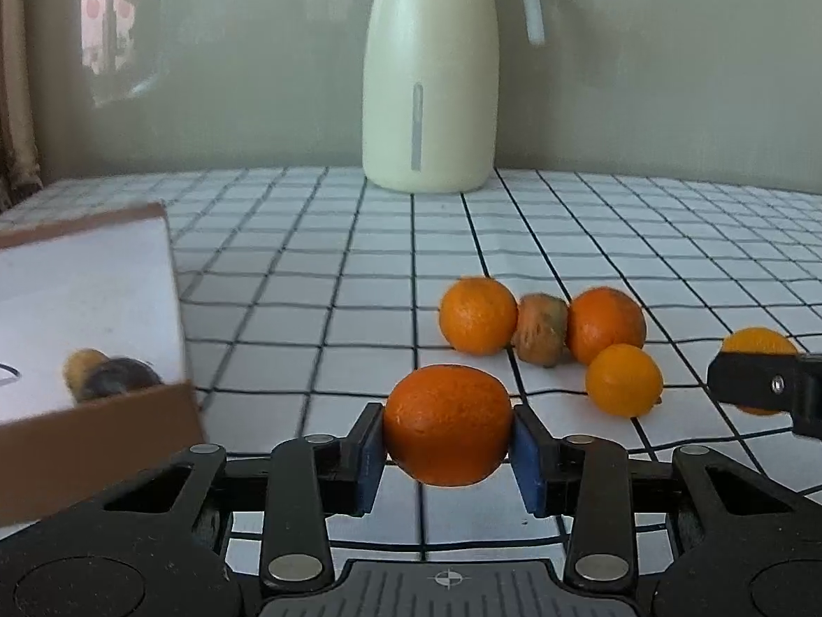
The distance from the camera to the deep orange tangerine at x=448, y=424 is 13 centimetres.
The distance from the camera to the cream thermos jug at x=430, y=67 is 43 centimetres.
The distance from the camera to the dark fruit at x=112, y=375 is 17 centimetres.
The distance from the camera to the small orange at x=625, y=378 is 21 centimetres.
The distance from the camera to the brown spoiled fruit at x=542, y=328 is 24 centimetres.
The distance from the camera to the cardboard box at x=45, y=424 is 13 centimetres.
